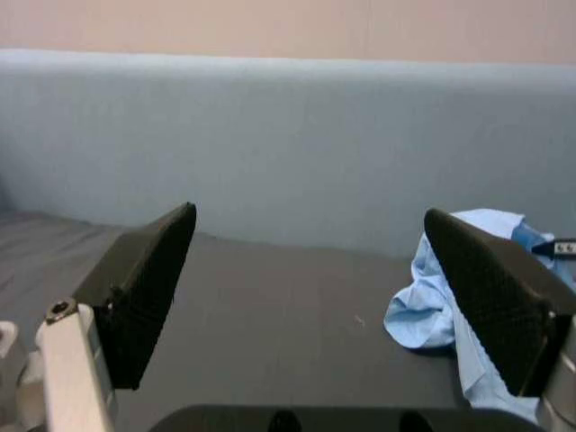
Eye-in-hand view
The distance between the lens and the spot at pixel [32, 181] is 88.3cm.
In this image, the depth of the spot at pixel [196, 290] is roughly 57.7cm.
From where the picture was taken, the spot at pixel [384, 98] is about 66.3cm away.
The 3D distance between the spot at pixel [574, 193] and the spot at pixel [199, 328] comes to 85.3cm.
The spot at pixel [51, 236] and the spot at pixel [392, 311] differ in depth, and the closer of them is the spot at pixel [392, 311].
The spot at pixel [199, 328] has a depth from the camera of 48.6cm.
